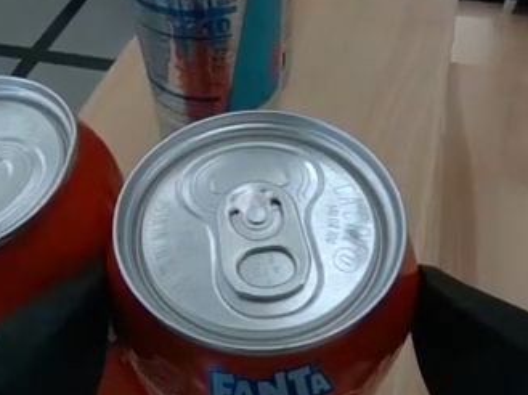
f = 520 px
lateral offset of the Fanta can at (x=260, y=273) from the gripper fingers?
4 mm left
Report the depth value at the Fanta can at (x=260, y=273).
89 mm
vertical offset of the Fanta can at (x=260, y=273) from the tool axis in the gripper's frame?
14 mm up
